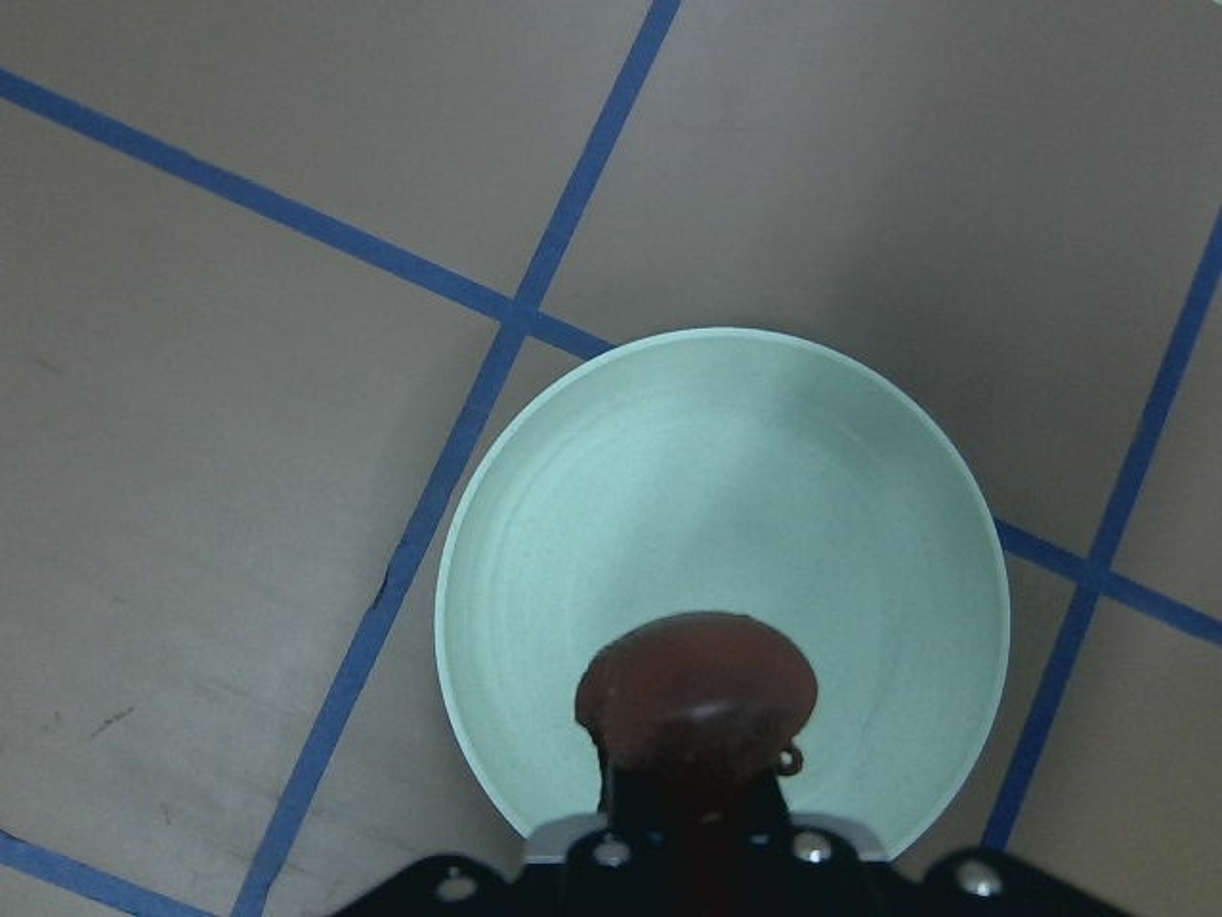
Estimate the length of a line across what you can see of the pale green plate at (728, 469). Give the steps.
Physical span ≈ 19.6 cm
Opposite edges: (442, 570), (1007, 603)
Span in pixels = √((1007 − 442)² + (603 − 570)²) = 566 px
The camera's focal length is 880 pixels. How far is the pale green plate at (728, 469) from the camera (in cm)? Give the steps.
Depth = focal length × physical span / span in pixels = 880 × 19.6 / 566 = 30.5 cm
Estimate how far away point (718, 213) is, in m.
0.334
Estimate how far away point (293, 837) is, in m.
0.308
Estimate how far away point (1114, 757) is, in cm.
33.5
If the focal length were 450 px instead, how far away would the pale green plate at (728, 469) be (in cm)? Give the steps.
Depth = focal length × physical span / span in pixels = 450 × 19.6 / 566 = 15.6 cm
